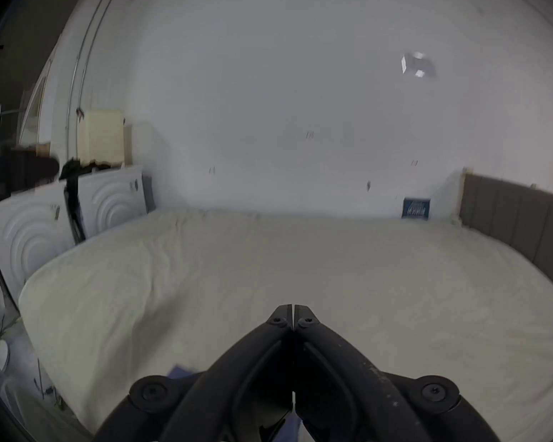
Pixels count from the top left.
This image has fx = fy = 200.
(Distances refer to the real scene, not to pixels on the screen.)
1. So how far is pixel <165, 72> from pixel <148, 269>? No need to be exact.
About 152 cm, straight-line.
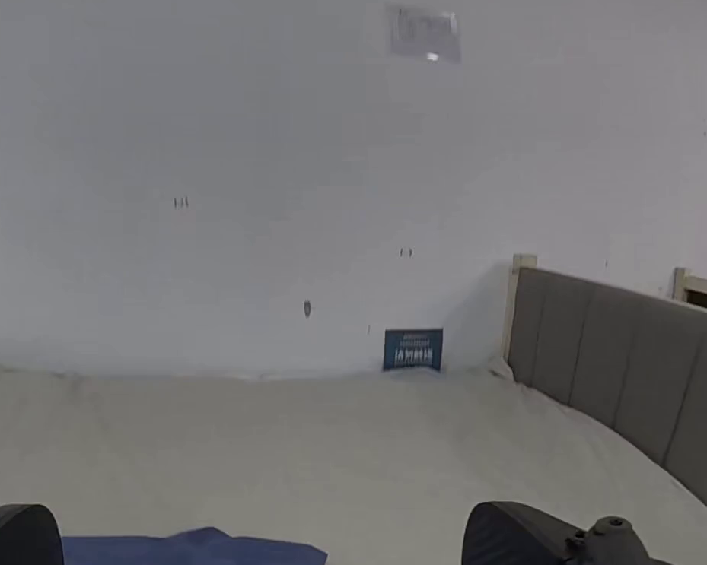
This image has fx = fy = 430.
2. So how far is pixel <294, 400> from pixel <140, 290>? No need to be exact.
About 52 cm, straight-line.
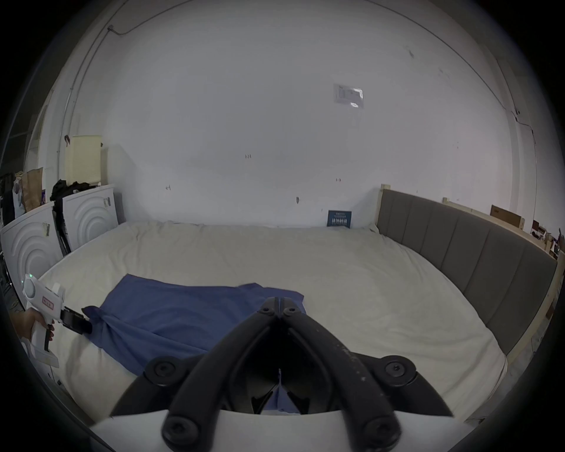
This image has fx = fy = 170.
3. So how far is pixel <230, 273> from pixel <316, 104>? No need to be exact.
About 112 cm, straight-line.
